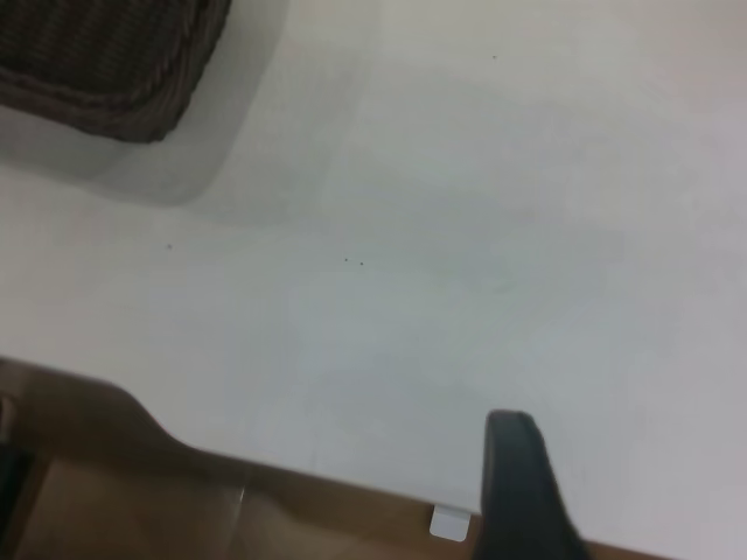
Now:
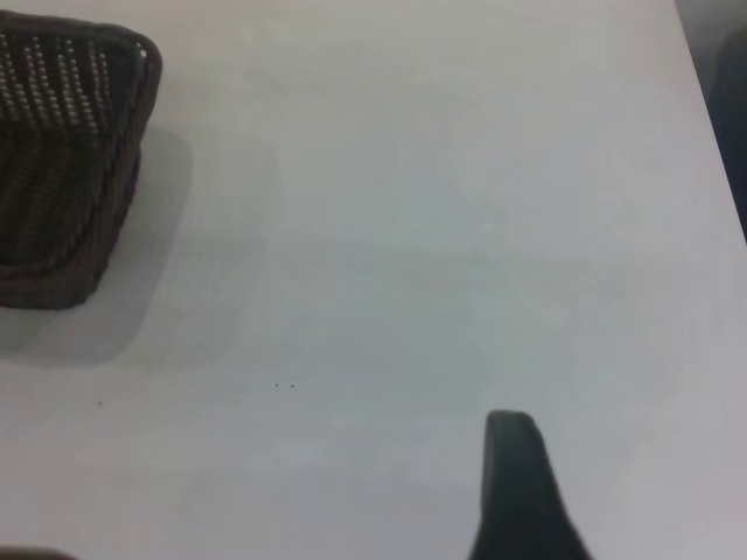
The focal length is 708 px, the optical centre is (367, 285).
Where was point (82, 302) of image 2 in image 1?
[160, 139]
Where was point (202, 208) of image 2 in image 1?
[293, 53]
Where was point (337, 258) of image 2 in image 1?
[429, 131]
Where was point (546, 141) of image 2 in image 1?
[686, 28]
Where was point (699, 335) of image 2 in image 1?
out of view
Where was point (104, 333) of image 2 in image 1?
[180, 174]
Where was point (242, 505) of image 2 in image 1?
[298, 370]
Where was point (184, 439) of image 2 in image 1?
[250, 296]
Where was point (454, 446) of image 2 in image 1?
[520, 348]
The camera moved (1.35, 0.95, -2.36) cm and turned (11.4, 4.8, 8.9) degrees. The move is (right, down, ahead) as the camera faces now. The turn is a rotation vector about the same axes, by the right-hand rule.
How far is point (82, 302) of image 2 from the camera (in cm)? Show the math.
Same point in image 1: (160, 139)
Lens distortion: small
Without the rotation = (160, 139) rotated by (-11.4, -4.8, -8.9) degrees = (88, 318)
Parallax in y = 318 - 302 = 16 px
Pixels from centre = 318 - 285 = 33 px
Depth = (focal length * move down - pixels from centre * move ahead) / parallax = (708 * 0.95 - 33 * (-2.36)) / 16 = (672.6 - (-77.88)) / 16 = 750.48 / 16 = 46.9 cm
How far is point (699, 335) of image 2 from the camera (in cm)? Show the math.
Same point in image 1: out of view, so can't triangulate
Depth: about 49.4 cm
